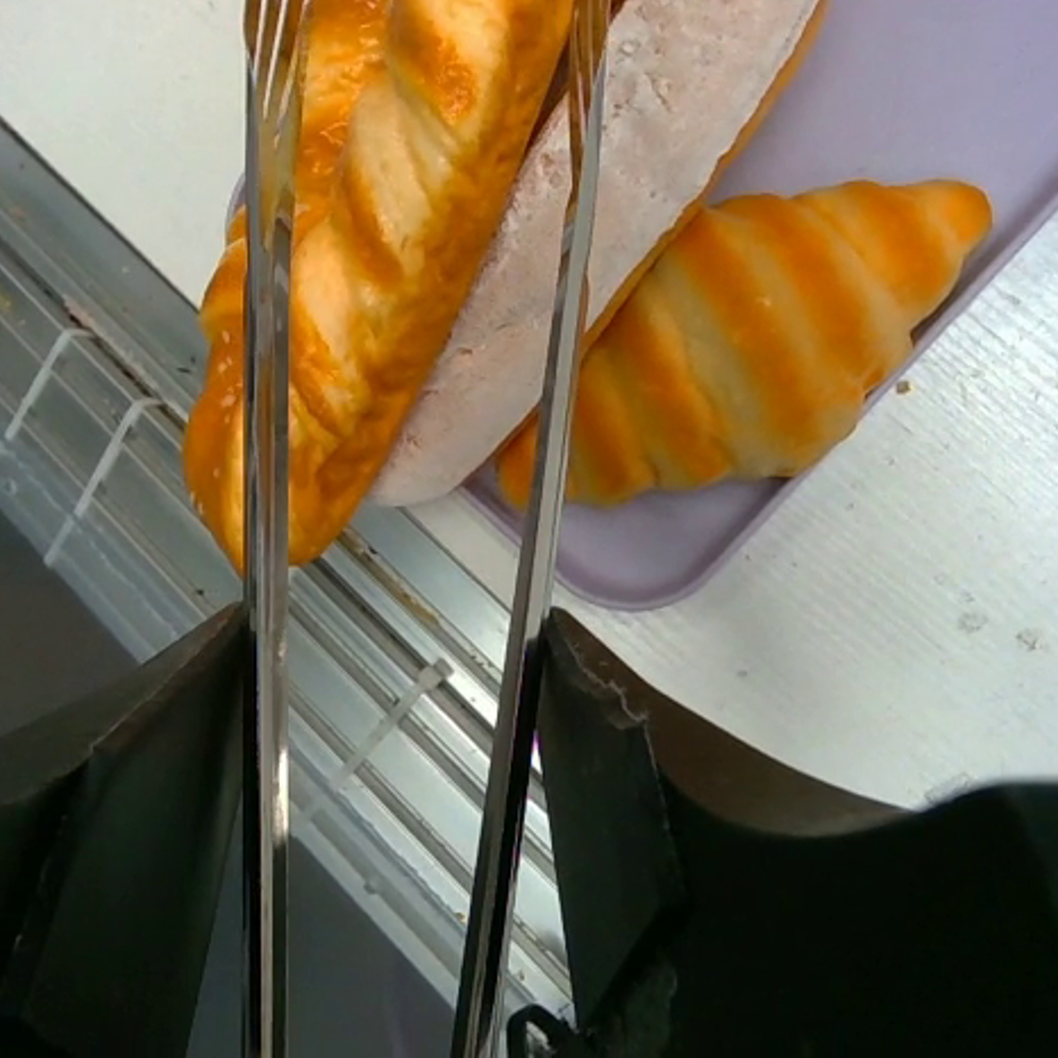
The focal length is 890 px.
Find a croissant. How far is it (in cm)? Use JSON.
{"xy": [739, 364], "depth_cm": 23.5}
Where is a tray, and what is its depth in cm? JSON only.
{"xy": [1002, 80], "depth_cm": 24.5}
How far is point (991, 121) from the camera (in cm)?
24.7
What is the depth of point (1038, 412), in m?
0.252
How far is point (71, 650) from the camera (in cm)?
41.1
